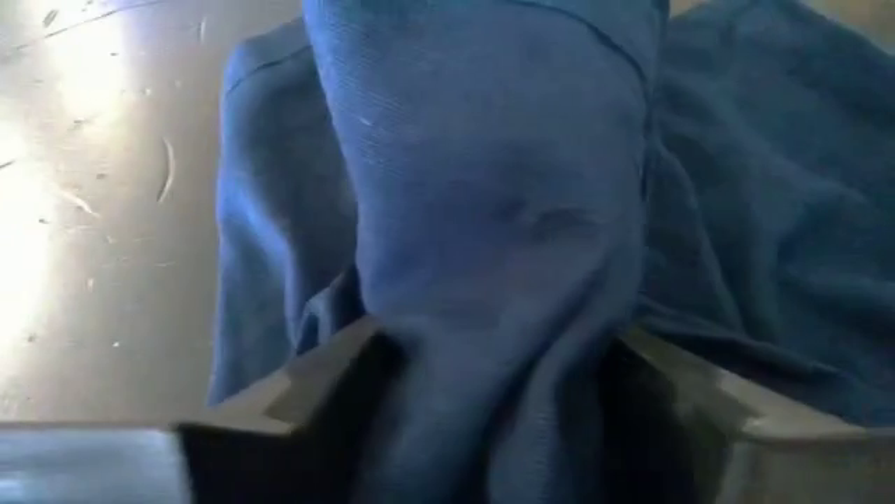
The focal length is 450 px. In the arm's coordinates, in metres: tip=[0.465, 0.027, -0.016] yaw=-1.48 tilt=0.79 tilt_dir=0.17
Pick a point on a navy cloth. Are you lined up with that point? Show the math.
Navy cloth: pixel (488, 210)
Where the gripper would land if it went straight down: (492, 336)
Error right in the image ≈ 0.000 m
Error up in the image ≈ 0.018 m
Image right, in the arm's axes = (cos(yaw), sin(yaw)) = (cos(-1.48), sin(-1.48)) = (0.091, -0.996)
Image up, in the arm's axes = (-sin(yaw), cos(yaw)) = (0.996, 0.091)
Move = error right * image right + error up * image up = 0.000 * (0.091, -0.996) + 0.018 * (0.996, 0.091) = (0.018, 0.002) m
New position = tip + move = (0.465, 0.027) + (0.018, 0.002) = (0.483, 0.029) m
Distance to move = sqrt(0.018^2 + 0.002^2) = 0.018 m
Lined up (within 0.02 m)? 0.018 < 0.02, so yes
